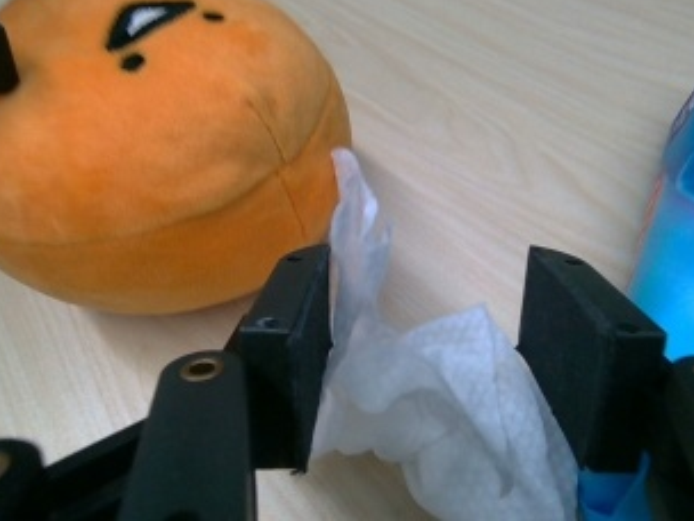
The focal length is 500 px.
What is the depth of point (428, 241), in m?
0.207
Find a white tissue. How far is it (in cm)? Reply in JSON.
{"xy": [434, 401], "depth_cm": 10.9}
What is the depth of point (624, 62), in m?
0.278
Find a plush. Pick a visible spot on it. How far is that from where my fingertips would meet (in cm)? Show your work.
Where the fingertips would meet: pixel (417, 275), depth ≈ 11.2 cm
Plush: pixel (138, 174), depth ≈ 12.3 cm
Ahead = object depth - fingertip depth = 12.3 - 11.2 = 1.1 cm
Right of the fingertips ≈ -6.9 cm
Down from the fingertips ≈ -2.4 cm
Straight-line distance = √(ahead² + right² + down²) = √(1.1² + (-6.9)² + (-2.4)²) = 7.4 cm
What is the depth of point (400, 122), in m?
0.256
